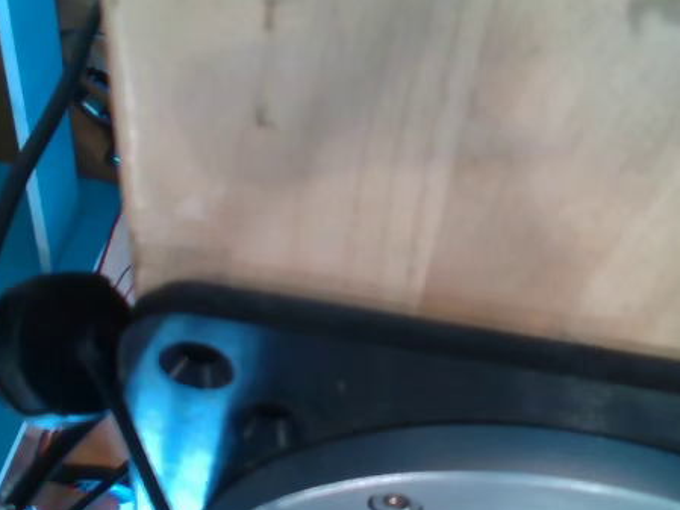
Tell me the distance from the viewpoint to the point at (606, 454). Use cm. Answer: 14.0cm.
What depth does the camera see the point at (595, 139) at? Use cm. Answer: 11.1cm.
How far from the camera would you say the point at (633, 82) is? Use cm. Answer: 10.5cm.
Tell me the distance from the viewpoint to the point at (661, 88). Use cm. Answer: 10.5cm.
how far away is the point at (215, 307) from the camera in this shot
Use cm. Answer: 13.6cm.
